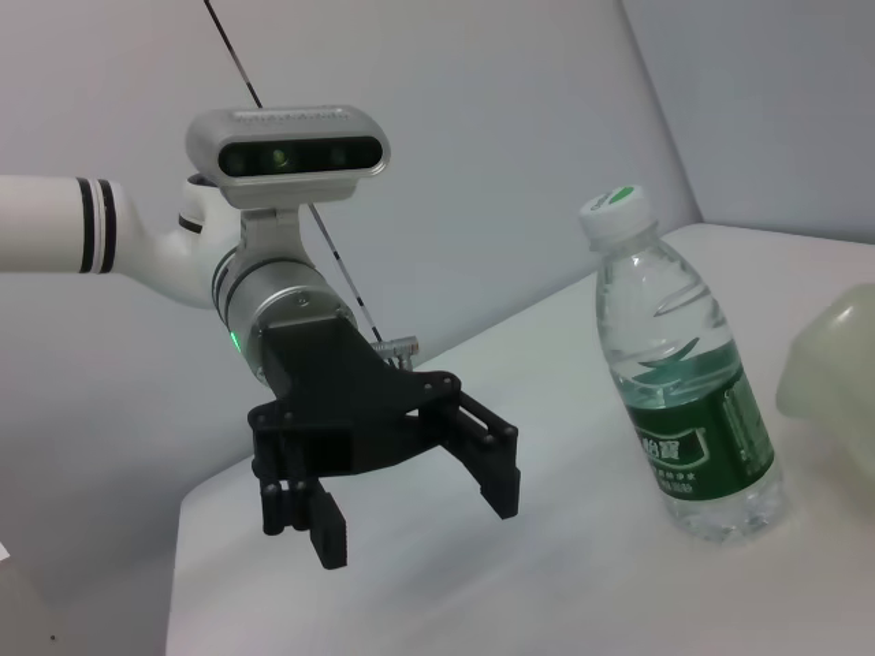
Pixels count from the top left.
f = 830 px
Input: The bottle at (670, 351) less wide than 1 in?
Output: No.
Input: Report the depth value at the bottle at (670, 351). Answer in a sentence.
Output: The z-distance from the camera to the bottle at (670, 351) is 37.6 cm.
